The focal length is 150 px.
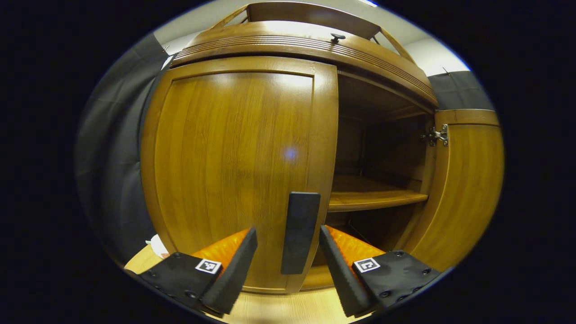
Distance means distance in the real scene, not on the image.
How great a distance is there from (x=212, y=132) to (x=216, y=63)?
11.9cm

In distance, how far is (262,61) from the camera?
0.144 meters

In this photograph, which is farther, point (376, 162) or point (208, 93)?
point (376, 162)

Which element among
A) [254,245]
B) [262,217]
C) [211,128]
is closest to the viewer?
[254,245]

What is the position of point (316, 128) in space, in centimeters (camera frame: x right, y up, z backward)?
(3.5, 4.9, -17.1)

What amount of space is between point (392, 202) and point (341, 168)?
1.141ft

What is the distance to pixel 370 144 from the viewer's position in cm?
47.4

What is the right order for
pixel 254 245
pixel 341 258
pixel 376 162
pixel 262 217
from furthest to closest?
pixel 376 162 > pixel 262 217 > pixel 254 245 > pixel 341 258

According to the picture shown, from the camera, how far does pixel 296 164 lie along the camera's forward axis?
0.174m

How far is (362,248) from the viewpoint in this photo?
8.6 cm

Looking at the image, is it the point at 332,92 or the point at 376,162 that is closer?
the point at 332,92

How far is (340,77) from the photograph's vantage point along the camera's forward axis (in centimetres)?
17.3

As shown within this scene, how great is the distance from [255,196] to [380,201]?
0.196 meters

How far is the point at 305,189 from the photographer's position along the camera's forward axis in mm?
179

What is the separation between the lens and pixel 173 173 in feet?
0.526

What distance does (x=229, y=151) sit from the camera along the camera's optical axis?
6.49 inches

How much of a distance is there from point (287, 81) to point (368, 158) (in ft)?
1.506

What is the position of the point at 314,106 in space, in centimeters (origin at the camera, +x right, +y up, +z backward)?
(3.4, 8.1, -16.6)

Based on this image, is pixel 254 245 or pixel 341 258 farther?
pixel 254 245

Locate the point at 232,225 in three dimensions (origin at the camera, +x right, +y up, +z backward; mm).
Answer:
(-78, -99, -177)

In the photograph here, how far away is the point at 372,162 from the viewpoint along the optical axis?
455 mm

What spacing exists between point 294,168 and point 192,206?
0.160 m
